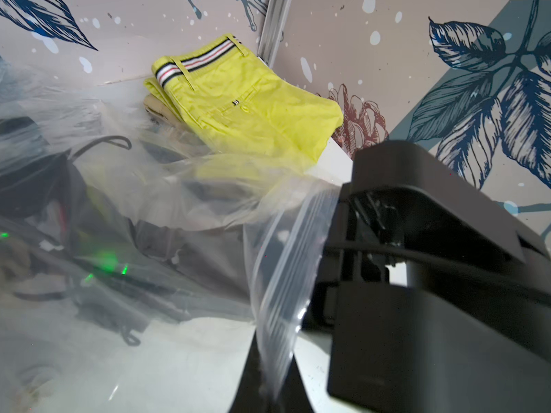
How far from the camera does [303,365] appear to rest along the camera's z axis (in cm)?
34.0

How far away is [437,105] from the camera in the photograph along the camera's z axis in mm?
459

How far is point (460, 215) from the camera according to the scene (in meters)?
0.08

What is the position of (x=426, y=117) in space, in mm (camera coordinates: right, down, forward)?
(307, -171, 479)

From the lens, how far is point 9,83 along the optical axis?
1.259ft

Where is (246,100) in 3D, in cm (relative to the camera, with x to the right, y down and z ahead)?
(-5.4, -18.3, 42.2)

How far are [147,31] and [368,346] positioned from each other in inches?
25.49

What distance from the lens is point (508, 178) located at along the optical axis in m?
0.43

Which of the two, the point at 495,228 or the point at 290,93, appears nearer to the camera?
the point at 495,228

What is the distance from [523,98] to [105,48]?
0.75 meters

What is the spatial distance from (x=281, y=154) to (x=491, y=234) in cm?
31.4

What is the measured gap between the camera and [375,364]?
49 mm

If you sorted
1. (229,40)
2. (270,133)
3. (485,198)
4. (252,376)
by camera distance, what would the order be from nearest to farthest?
1. (252,376)
2. (485,198)
3. (270,133)
4. (229,40)

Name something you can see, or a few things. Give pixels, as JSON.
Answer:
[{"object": "vacuum bag", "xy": [153, 199]}]

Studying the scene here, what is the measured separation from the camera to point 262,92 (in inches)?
17.19

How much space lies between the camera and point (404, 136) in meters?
0.53

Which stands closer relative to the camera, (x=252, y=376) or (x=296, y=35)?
(x=252, y=376)

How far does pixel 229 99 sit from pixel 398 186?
375 millimetres
